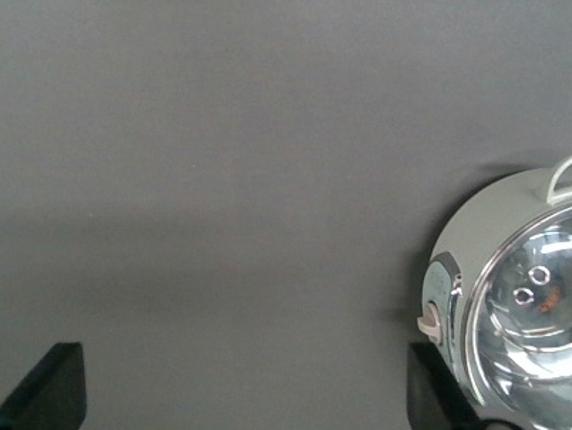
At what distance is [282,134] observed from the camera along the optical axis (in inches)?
22.29

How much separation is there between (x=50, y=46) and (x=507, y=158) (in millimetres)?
485

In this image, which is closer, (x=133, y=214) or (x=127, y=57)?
(x=127, y=57)

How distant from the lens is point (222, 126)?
0.563 metres

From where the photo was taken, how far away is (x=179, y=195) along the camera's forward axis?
582mm

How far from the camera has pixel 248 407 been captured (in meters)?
0.648

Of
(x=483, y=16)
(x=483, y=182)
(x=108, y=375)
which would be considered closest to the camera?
(x=483, y=16)

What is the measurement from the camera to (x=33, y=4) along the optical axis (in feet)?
1.737

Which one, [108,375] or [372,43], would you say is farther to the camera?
[108,375]

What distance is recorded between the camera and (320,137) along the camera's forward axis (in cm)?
56.7

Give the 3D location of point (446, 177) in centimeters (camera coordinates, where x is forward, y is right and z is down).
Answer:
(58.0, 16.7, -4.0)

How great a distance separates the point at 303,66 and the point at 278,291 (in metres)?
0.243

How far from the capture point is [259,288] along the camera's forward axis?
0.610 meters

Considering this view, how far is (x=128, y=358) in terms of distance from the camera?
63.0 cm

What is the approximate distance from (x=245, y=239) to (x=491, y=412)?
28.7 centimetres

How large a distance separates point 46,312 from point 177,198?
7.88 inches

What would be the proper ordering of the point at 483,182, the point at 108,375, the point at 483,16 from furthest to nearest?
the point at 108,375
the point at 483,182
the point at 483,16

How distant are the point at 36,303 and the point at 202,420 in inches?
9.08

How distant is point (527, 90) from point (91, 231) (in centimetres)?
47.9

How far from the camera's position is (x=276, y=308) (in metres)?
0.616

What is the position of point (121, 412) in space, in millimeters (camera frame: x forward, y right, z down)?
(648, -190, 226)

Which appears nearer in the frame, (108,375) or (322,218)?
(322,218)

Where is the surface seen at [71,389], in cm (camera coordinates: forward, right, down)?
(14.8, -5.7, 4.6)
